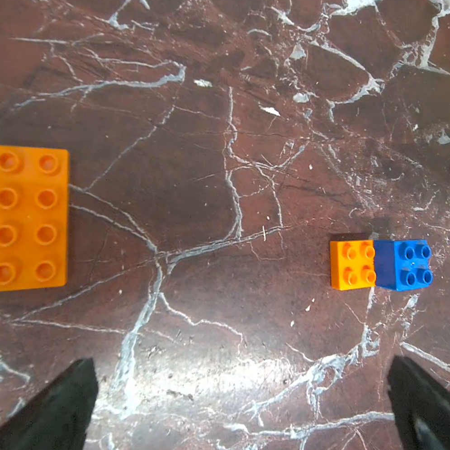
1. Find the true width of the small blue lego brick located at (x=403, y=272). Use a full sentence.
To grasp the small blue lego brick located at (x=403, y=272), the gripper must open about 1.5 inches.
